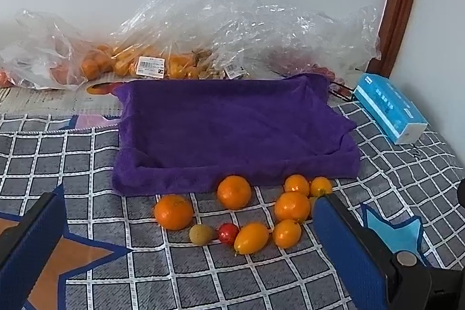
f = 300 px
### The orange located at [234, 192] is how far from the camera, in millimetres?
about 330 mm

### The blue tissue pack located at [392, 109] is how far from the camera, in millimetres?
about 460 mm

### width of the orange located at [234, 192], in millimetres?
about 39 mm

